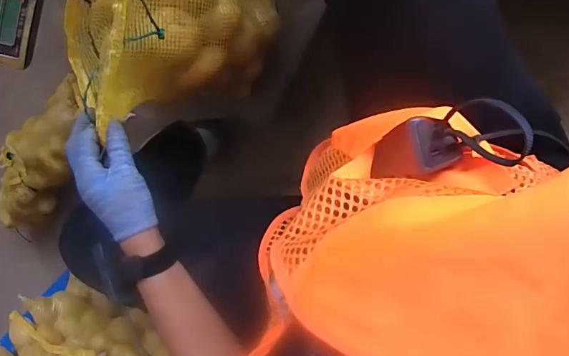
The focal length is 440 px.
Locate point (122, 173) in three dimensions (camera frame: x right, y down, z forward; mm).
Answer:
(-167, 1, 431)

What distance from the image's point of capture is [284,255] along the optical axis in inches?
12.13

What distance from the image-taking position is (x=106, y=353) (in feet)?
2.363

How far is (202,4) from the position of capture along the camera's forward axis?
0.509 meters

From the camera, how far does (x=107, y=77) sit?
0.400 meters

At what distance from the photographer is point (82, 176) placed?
0.431 m

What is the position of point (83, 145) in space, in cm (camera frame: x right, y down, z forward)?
(-21.3, -2.5, 42.9)

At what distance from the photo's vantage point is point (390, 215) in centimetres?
25.0

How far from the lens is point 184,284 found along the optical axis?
1.457ft

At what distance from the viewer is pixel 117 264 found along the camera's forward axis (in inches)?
17.62

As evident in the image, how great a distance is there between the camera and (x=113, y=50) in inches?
15.32
